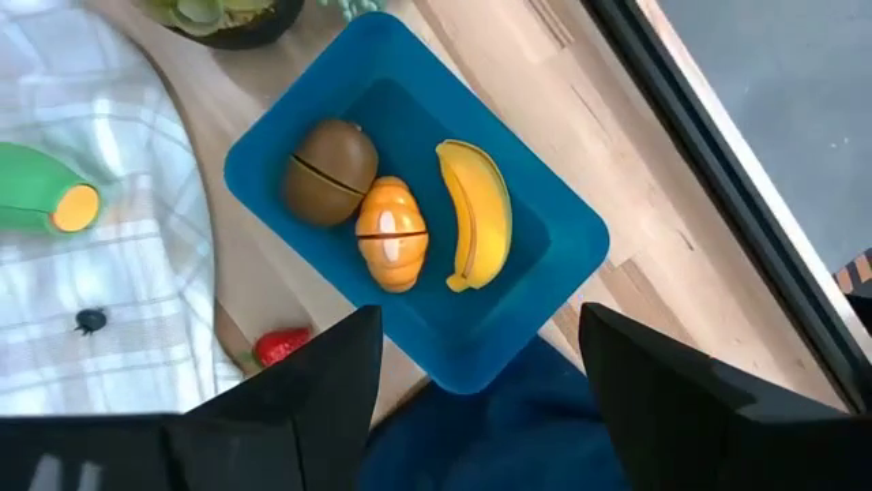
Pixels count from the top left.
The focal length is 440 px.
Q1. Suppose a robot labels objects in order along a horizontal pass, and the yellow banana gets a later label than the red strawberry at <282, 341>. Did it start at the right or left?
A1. Left.

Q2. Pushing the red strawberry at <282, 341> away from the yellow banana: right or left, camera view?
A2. Left.

